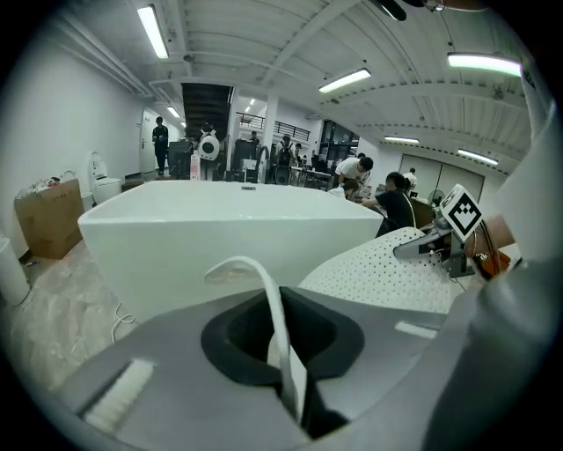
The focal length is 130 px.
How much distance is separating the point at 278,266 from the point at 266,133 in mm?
3354

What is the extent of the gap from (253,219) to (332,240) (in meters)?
0.379

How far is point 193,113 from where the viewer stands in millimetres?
2684

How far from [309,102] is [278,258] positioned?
428.6cm

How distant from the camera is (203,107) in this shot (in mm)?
2657

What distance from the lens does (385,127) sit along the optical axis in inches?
120.35

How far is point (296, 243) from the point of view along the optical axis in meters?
0.509

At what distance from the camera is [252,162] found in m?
2.670

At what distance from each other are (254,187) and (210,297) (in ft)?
2.512

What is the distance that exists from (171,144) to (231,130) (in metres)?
1.478

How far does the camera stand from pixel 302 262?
1.828 ft

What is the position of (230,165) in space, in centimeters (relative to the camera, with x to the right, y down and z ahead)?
(-122.8, -148.2, 316.2)

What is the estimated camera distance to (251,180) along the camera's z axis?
2.812 metres

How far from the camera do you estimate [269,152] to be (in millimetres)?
3101

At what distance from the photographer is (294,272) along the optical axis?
0.566 meters

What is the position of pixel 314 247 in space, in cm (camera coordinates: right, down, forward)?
(15.5, 11.0, 55.1)

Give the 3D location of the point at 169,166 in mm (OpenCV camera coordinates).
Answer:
(-2492, -1290, 2384)
